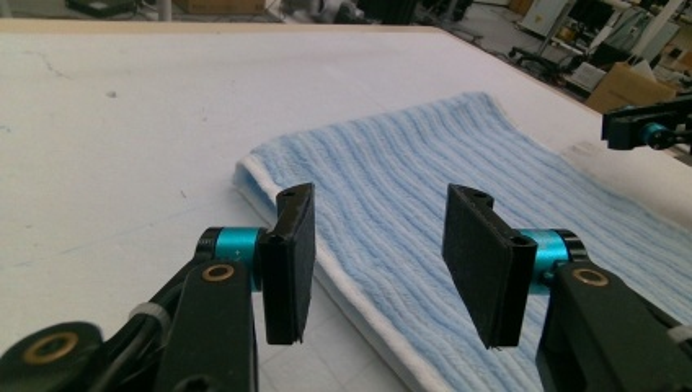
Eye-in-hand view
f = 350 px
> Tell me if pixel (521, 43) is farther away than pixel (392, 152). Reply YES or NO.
YES
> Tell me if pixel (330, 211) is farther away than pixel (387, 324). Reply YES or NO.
YES
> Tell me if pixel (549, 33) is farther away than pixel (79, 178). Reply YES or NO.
YES
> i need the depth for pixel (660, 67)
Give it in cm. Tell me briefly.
Close to 332.6 cm.
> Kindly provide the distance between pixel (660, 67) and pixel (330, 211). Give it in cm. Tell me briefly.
Approximately 450.0 cm.
